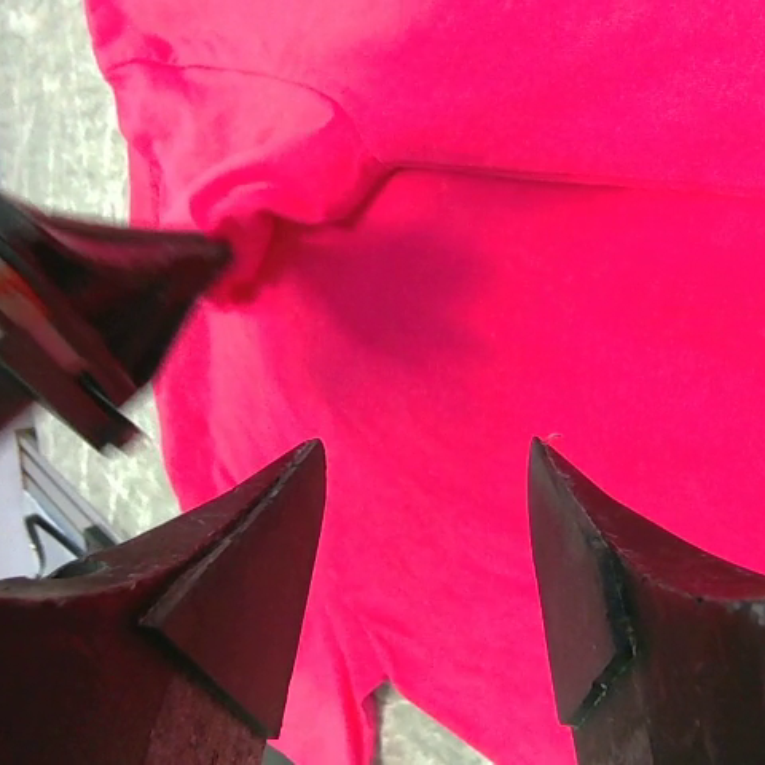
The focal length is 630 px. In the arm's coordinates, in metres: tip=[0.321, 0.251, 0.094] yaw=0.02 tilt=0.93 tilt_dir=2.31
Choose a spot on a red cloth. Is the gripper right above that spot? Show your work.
Red cloth: pixel (636, 230)
Spot straight below the gripper: (593, 394)
Error right in the image ≈ 0.012 m
Error up in the image ≈ 0.053 m
Image right, in the arm's axes = (cos(yaw), sin(yaw)) = (cos(0.02), sin(0.02)) = (1.000, 0.020)
Image up, in the arm's axes = (-sin(yaw), cos(yaw)) = (-0.020, 1.000)
Move = error right × image right + error up × image up = 0.012 × (1.000, 0.020) + 0.053 × (-0.020, 1.000) = (0.011, 0.053) m
Goal = tip + move = (0.321, 0.251) + (0.011, 0.053) = (0.332, 0.304) m
Distance to move = √(0.011² + 0.053²) = 0.054 m
Lined up (within 0.02 m)? 0.054 ≥ 0.02, so no
